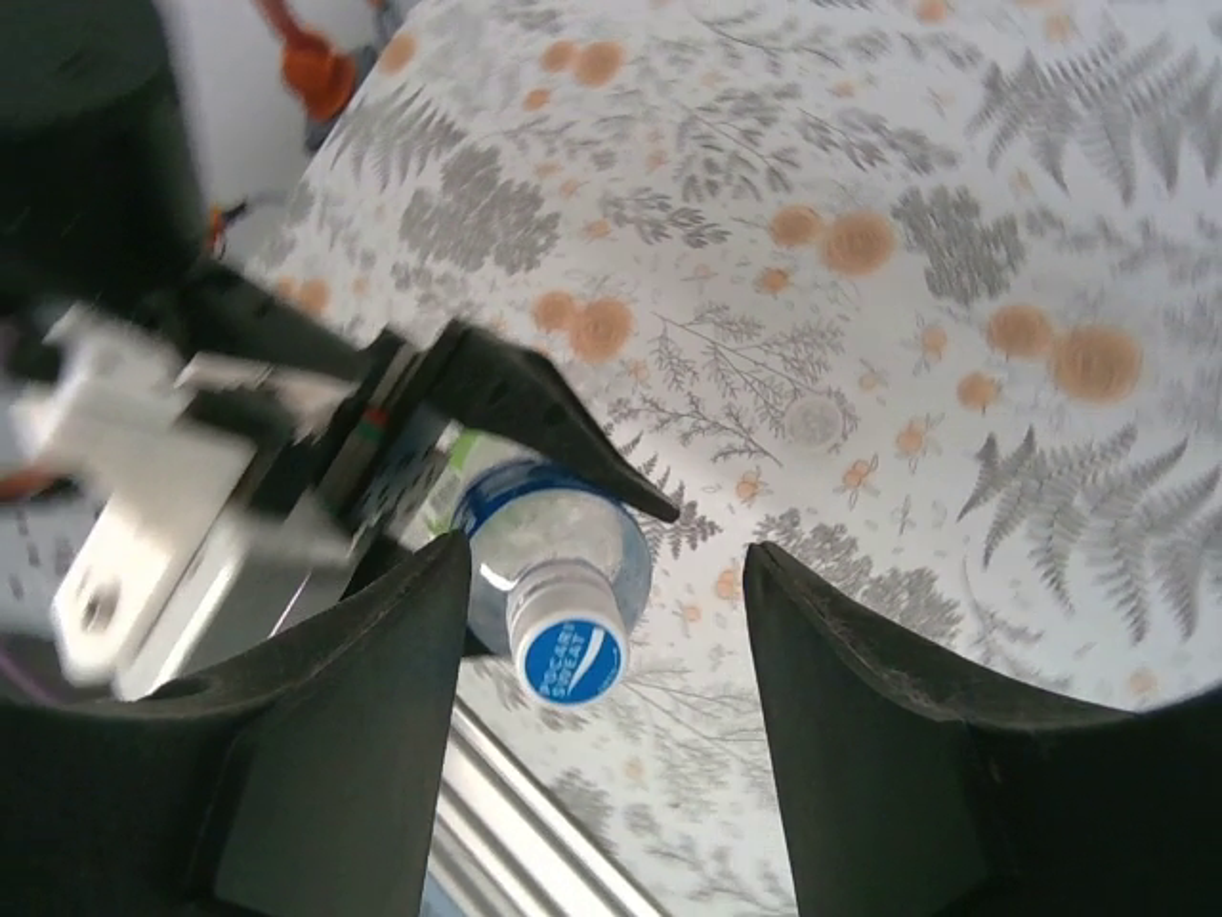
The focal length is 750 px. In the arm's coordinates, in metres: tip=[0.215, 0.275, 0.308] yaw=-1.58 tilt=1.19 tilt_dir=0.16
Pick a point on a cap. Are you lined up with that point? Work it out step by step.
Cap: at (569, 656)
Spot straight below the gripper: (830, 633)
Offset right in the picture ≈ -0.027 m
Offset up in the picture ≈ -0.018 m
Picture right, in the arm's axes = (cos(yaw), sin(yaw)) = (cos(-1.58), sin(-1.58)) = (-0.009, -1.000)
Picture up, in the arm's axes = (-sin(yaw), cos(yaw)) = (1.000, -0.009)
Move = offset right · picture right + offset up · picture up = -0.027 · (-0.009, -1.000) + (-0.018) · (1.000, -0.009) = (-0.018, 0.027) m
Target = tip + move = (0.215, 0.275) + (-0.018, 0.027) = (0.197, 0.302) m
Distance to move = √((-0.018)² + 0.027²) = 0.032 m
Lined up (within 0.02 m)? 0.032 ≥ 0.02, so no
